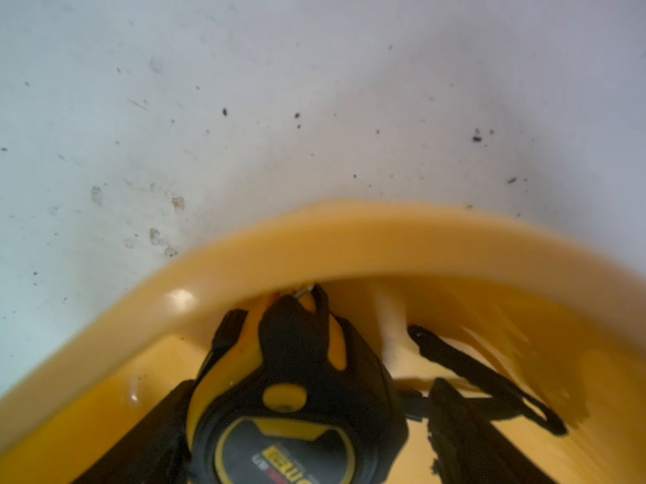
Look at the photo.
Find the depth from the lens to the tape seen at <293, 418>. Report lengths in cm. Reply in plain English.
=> The z-distance from the camera to the tape seen at <293, 418> is 7.8 cm.
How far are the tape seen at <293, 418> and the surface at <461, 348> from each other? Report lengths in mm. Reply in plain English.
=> Measured point to point, the tape seen at <293, 418> and the surface at <461, 348> are 73 mm apart.
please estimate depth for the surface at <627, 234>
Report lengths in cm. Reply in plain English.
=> From where the picture was taken, the surface at <627, 234> is about 9.7 cm away.
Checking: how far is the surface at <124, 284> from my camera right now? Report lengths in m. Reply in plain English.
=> Seen from the camera, the surface at <124, 284> lies at a depth of 0.103 m.
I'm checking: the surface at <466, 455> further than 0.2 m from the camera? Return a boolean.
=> False
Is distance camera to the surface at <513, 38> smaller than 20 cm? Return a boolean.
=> True
